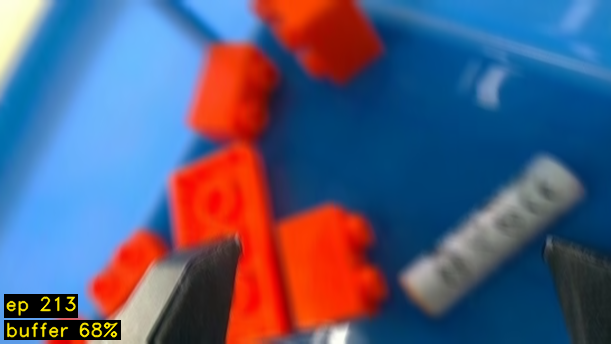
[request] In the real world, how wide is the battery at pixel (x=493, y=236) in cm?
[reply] approx. 1.5 cm
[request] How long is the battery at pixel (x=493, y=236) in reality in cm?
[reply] approx. 5.0 cm
